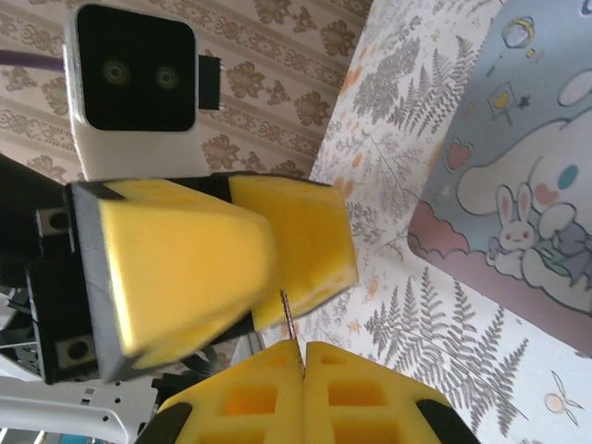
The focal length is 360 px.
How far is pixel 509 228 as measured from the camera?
0.127 meters

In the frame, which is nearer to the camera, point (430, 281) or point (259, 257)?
point (259, 257)

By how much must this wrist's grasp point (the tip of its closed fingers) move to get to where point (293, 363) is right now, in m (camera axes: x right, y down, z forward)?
(-0.002, -0.005, -0.016)

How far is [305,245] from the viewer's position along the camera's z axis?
101 millimetres

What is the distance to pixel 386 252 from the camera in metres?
0.336

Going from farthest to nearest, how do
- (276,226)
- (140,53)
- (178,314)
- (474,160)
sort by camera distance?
(474,160)
(140,53)
(276,226)
(178,314)

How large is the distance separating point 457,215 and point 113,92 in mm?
143

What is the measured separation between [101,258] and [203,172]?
7.7 centimetres

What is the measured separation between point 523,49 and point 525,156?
0.050 meters

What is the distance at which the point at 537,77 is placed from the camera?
13.4 centimetres

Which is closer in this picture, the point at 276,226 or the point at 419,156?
the point at 276,226

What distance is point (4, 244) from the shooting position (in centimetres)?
16.3

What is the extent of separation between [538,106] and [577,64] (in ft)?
0.053

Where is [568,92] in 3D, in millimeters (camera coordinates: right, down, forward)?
(91, -44, 120)

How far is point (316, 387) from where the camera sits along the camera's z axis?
6.9cm

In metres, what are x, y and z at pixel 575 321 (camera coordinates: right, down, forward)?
(0.076, 0.027, 0.098)

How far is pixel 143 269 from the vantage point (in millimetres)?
73

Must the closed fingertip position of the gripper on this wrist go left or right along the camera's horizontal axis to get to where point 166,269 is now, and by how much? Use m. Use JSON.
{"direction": "left", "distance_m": 0.028}

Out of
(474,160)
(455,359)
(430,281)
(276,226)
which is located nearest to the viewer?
(276,226)

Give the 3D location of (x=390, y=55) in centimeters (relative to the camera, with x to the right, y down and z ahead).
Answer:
(12.0, -21.6, 46.7)

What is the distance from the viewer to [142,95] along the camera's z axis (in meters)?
0.135

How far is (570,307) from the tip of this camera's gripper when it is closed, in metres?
0.076

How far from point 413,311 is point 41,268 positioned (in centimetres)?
23.9

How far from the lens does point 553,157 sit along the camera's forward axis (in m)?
0.119

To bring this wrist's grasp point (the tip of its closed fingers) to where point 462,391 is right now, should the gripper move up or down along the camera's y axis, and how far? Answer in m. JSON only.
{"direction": "down", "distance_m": 0.065}

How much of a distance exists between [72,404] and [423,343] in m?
0.343

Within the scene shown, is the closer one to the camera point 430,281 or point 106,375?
point 106,375
